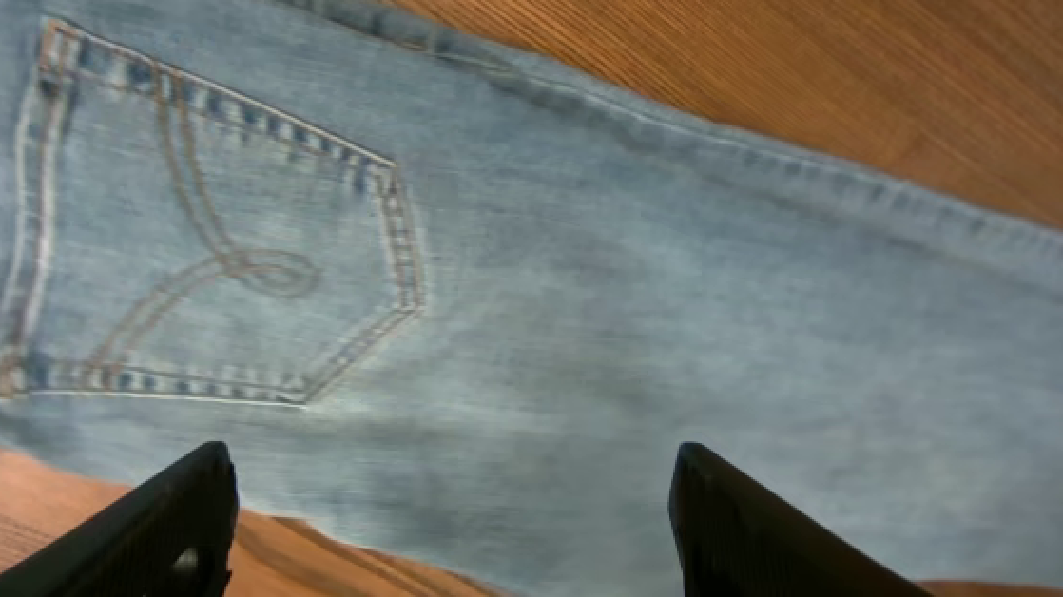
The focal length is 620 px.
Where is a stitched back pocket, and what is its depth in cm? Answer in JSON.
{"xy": [215, 280], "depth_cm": 26.1}
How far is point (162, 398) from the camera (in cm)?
26.7
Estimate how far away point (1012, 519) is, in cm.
35.5
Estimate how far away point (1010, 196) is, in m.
0.313
